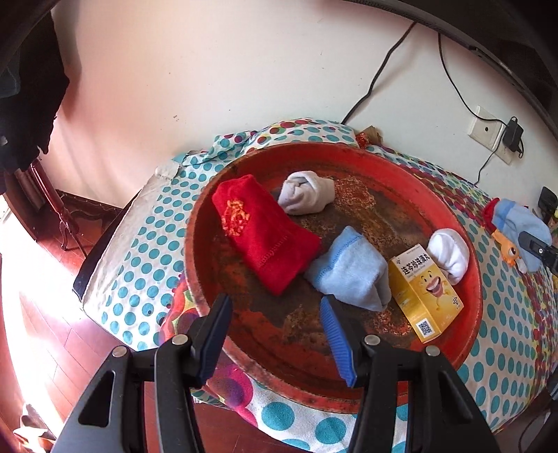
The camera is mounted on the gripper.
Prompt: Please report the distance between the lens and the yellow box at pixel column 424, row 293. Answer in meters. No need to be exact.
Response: The depth is 0.15 meters.

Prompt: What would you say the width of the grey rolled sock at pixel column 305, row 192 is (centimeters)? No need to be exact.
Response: About 5 centimeters.

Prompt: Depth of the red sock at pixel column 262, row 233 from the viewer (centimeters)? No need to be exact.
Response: Somewhere near 16 centimeters.

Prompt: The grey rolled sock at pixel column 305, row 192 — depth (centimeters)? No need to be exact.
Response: 22 centimeters or so.

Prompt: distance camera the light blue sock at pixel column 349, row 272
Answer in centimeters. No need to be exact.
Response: Approximately 15 centimeters.

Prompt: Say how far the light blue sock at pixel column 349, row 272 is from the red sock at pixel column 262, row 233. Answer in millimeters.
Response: ~73 millimeters

